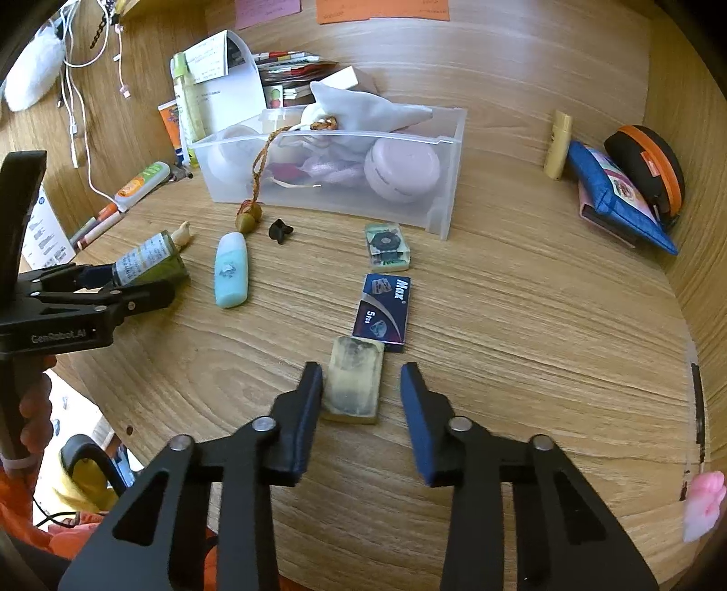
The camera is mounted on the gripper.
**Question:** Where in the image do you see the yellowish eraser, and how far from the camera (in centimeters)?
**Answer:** (355, 379), 11.9 cm

